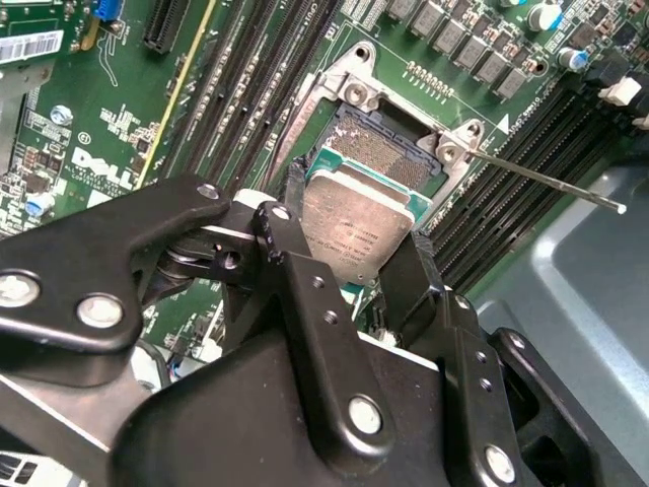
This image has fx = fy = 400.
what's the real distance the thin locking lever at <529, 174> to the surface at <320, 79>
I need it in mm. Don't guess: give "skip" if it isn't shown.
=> 83
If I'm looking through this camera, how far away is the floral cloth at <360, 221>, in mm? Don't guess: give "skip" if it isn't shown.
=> skip
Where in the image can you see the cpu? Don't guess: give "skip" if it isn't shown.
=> <354, 234>
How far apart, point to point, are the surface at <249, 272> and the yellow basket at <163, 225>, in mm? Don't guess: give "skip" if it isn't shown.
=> skip
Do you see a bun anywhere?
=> No.
